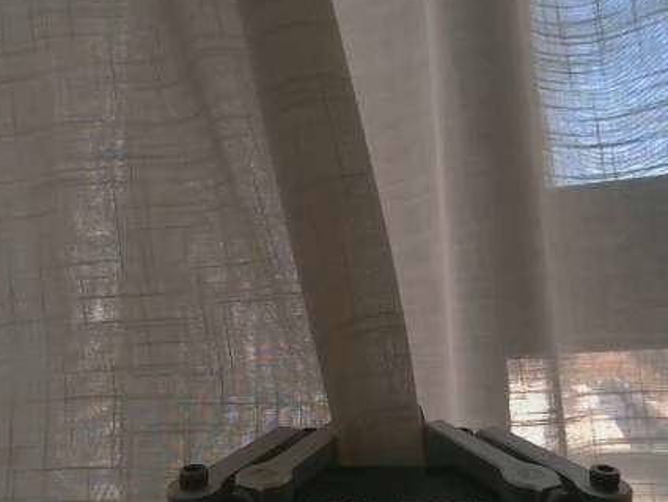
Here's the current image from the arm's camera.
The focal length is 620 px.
Operator: Depth of pixel <583, 317> from the viewer? Reply in plain English.
Robot: That's 24.7 centimeters.
Operator: camera to pixel <90, 405> distance pls
Reply in plain English.
Robot: Close to 25.4 centimeters.
Operator: How far away from the viewer does pixel <667, 431> sit? Reply in plain English.
Robot: The camera is 22.4 centimeters from pixel <667, 431>.
Operator: depth of pixel <95, 447>
Reply in plain English.
Robot: 25.1 centimeters.
Operator: What's the distance between pixel <95, 447> and pixel <667, 431>? Reply in plain English.
Robot: About 22.5 centimeters.
Operator: Length of the straight line joining pixel <583, 317> and pixel <90, 405>? Reply in plain English.
Robot: Best guess: 20.6 centimeters.
